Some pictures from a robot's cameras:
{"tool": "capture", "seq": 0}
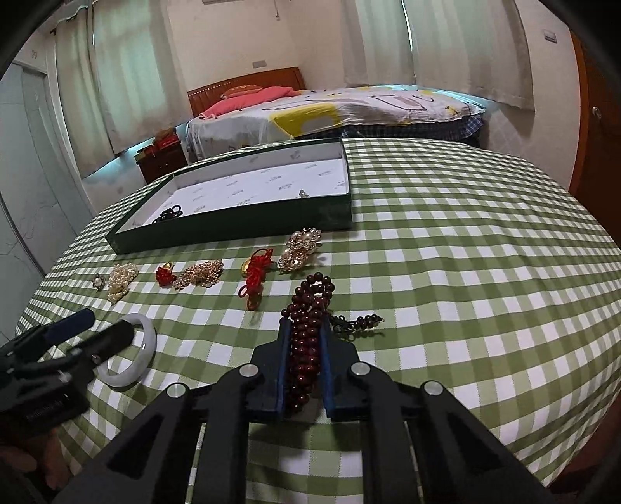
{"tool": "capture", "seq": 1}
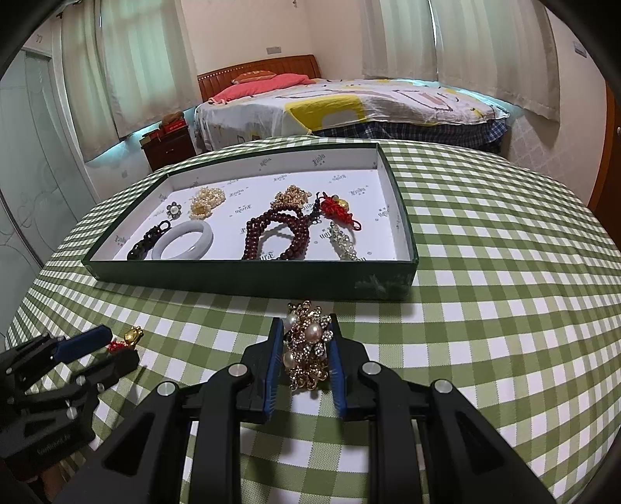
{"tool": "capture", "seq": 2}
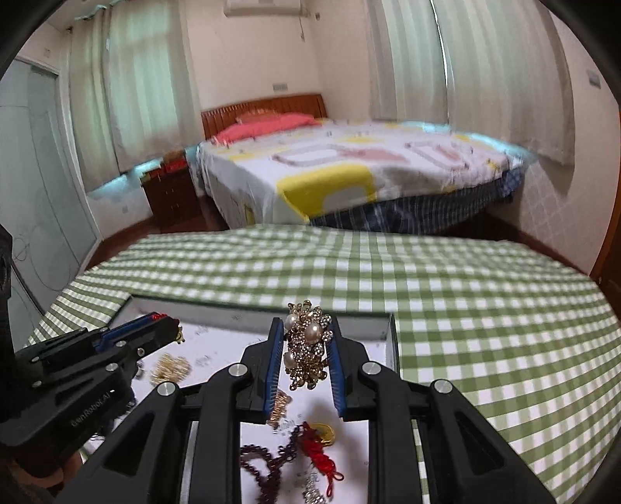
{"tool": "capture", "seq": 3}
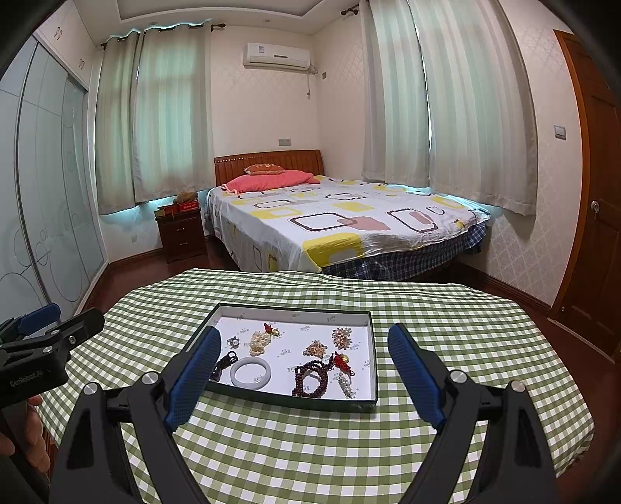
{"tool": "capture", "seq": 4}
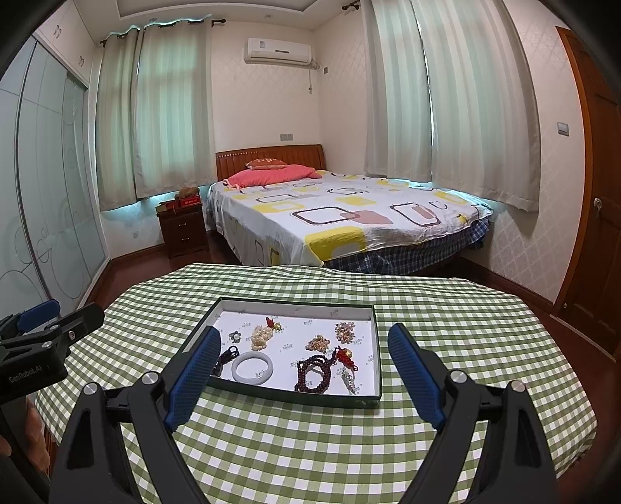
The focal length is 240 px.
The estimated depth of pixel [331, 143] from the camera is 269.9 cm.
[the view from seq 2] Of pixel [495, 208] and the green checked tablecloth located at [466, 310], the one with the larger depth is pixel [495, 208].
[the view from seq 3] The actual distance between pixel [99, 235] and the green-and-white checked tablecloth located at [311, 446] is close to 280.3 cm.
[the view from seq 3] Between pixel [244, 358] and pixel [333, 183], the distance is 221.4 cm.
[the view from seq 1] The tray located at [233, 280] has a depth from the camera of 15.1 cm.
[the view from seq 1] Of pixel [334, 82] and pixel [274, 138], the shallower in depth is pixel [274, 138].
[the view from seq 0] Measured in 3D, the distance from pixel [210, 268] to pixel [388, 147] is 37.0 cm.
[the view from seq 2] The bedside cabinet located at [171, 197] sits 181.8 cm from the camera.
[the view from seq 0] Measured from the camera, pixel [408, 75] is 121.0 cm away.
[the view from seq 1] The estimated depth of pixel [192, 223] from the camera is 23.6 cm.
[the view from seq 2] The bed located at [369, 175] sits 48.3 cm from the camera.
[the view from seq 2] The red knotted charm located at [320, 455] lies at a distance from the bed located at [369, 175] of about 50.6 cm.
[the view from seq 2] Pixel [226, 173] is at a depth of 82.6 cm.
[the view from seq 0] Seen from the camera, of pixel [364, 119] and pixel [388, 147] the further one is pixel [364, 119].
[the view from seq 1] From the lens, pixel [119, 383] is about 12.0 cm away.
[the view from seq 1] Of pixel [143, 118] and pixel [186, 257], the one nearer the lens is pixel [186, 257].
